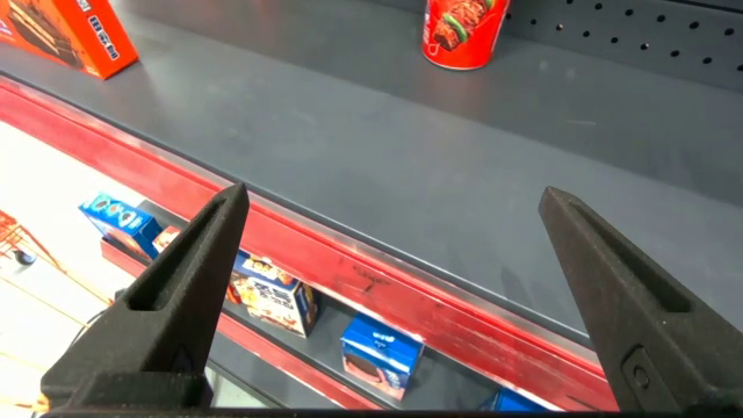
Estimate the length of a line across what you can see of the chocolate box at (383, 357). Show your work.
Actual size: about 10.0 cm
Edges: (342, 337), (412, 372)
Size in pixels = sqrt((412 - 342)^2 + (372 - 337)^2) = 78 px
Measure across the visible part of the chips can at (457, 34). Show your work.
Actual size: about 7.0 cm
Edges: (423, 34), (497, 34)
Size in pixels = 497 - 423 = 74 px
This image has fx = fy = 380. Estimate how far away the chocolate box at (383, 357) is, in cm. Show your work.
Depth = focal length * actual size / size in pixels = 380 * 10.0 / 78 = 48.7 cm
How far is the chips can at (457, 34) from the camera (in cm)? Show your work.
Depth = focal length * actual size / size in pixels = 380 * 7.0 / 74 = 35.9 cm
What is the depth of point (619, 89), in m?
0.382
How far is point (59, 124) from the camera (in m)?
0.337
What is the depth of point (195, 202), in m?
0.308
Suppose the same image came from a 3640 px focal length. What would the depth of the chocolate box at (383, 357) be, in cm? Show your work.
Depth = focal length * actual size / size in pixels = 3640 * 10.0 / 78 = 466.7 cm
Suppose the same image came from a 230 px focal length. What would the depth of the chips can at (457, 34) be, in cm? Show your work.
Depth = focal length * actual size / size in pixels = 230 * 7.0 / 74 = 21.8 cm
